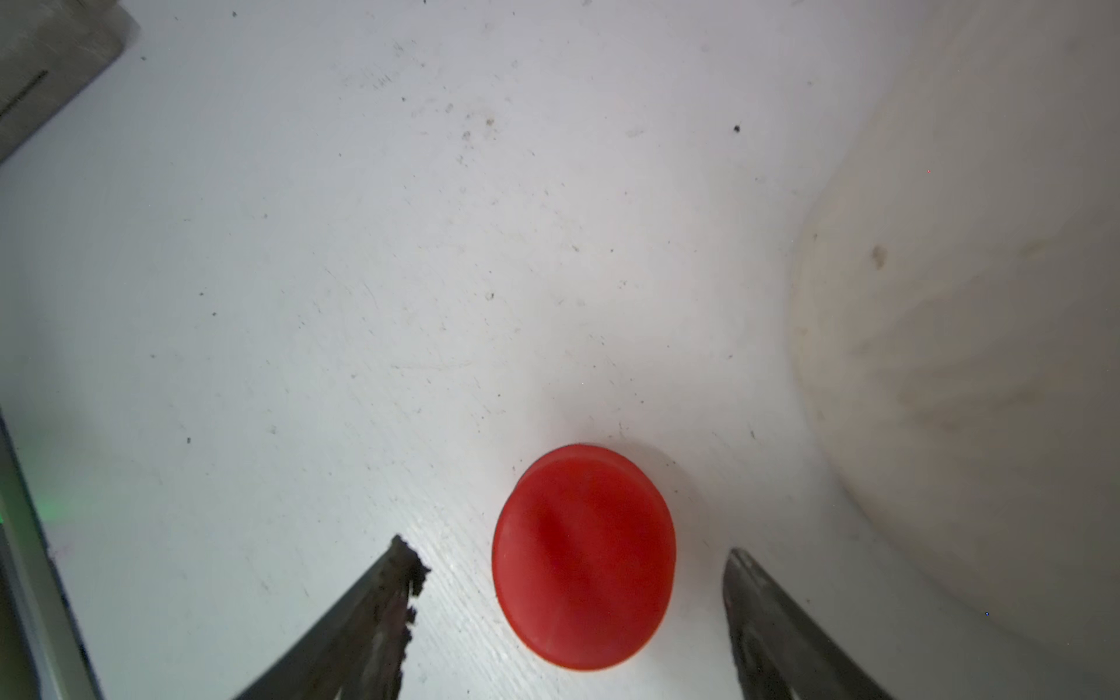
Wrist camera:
A grasp on the red lid requires a jaw opening of about 6.3 cm.
Relative to the camera, the red lid sits at a depth of 13.5 cm.
